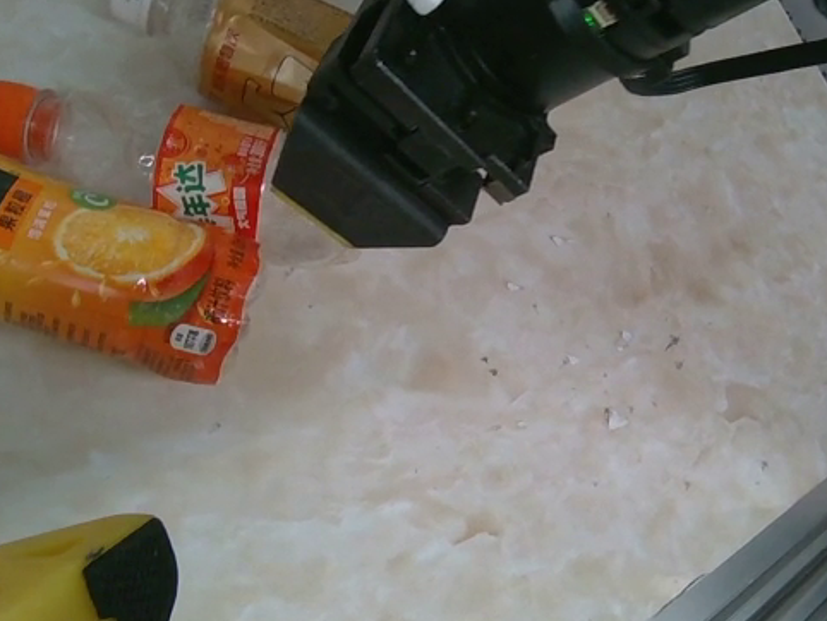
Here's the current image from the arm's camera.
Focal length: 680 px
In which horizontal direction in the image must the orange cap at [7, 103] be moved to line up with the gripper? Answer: right
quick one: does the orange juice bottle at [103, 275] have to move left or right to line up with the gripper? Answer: right
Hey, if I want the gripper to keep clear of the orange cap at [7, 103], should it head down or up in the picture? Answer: down
